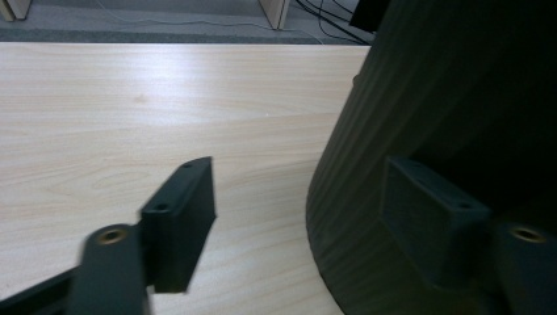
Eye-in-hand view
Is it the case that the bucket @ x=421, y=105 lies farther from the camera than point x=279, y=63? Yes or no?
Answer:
No.
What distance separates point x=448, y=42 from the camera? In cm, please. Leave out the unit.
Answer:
9.0
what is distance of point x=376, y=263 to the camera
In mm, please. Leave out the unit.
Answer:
131
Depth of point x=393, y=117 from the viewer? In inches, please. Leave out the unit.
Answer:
3.8
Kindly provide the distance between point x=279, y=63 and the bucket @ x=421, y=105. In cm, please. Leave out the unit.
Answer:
26.4
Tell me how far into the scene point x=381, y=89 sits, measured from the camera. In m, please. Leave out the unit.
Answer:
0.106
